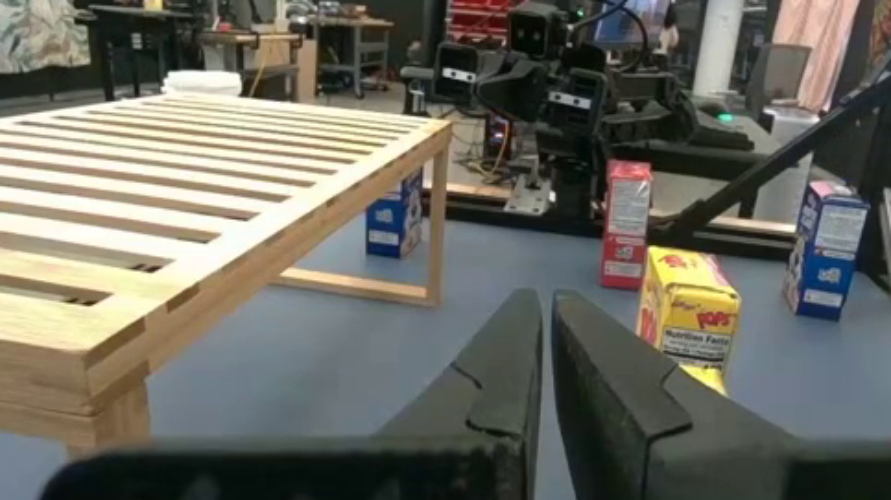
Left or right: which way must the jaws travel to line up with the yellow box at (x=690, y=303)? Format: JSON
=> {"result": "right"}
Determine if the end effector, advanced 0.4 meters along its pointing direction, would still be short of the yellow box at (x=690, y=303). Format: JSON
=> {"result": false}
